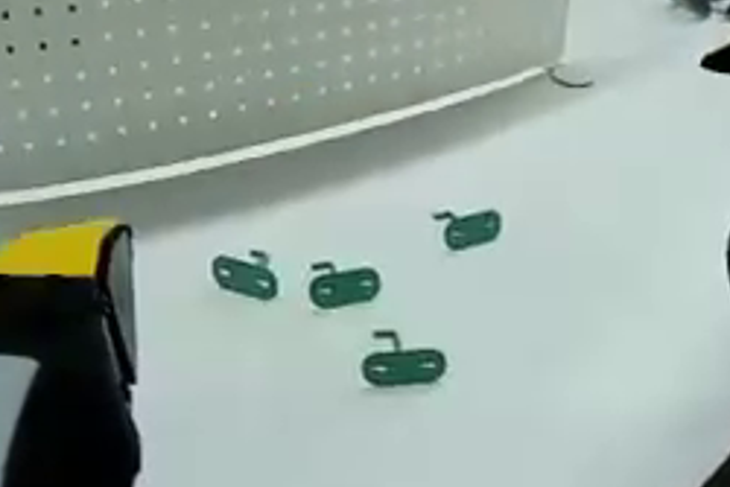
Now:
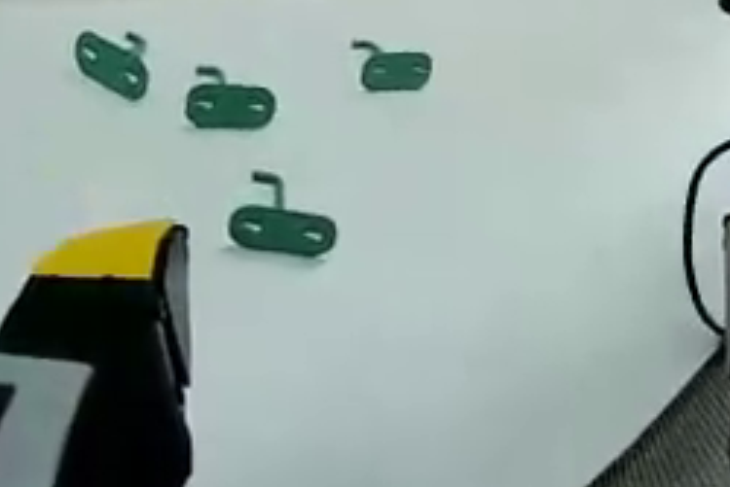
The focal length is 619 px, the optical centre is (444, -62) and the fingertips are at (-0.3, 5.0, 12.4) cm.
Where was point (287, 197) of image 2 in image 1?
[403, 344]
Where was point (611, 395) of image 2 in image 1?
[691, 435]
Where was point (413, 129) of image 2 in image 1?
[499, 272]
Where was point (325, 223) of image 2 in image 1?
[435, 354]
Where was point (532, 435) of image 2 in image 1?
[628, 479]
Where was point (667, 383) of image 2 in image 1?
out of view
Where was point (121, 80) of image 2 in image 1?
[255, 287]
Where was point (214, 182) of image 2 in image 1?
[344, 346]
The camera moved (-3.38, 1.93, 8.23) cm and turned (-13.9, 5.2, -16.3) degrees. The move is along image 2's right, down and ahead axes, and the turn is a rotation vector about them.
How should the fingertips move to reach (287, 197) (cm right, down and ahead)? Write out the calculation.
In image 1: (403, 344)
Lens distortion: too large to triangulate
Estimated depth ≈ 25.5 cm
Right of the camera ≈ -7.1 cm
Down from the camera ≈ 11.7 cm
From the fingertips = (right, down, depth) - fingertips = (-7.1, 11.7, 25.5) - (-0.3, 5.0, 12.4) = (-6.8, 6.7, 13.1) cm
Between the fingers? no
